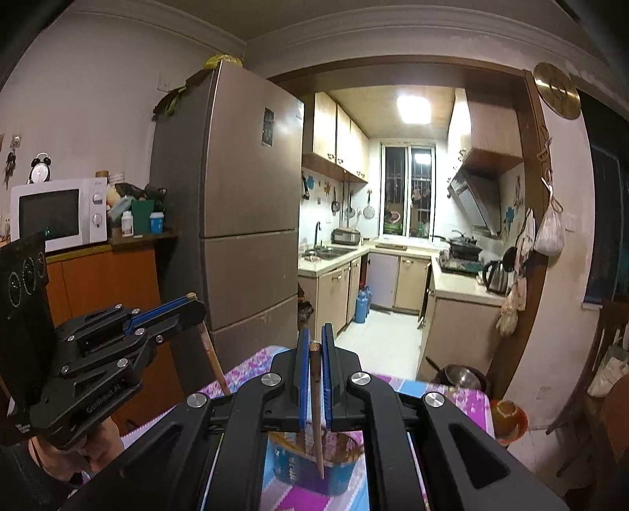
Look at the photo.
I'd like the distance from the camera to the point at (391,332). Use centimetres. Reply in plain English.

The z-distance from the camera to the point at (391,332) is 241.6 cm.

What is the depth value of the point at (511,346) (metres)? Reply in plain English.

The camera is separated from the point at (511,346) by 0.978 m.

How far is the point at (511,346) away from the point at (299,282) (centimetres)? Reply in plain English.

Taking depth into account, the point at (511,346) and the point at (299,282) are 148.5 cm apart.

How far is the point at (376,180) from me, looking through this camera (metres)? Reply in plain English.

The depth of the point at (376,180) is 3.134 m.

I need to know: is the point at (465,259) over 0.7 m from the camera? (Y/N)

Y

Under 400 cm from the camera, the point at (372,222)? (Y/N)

Y

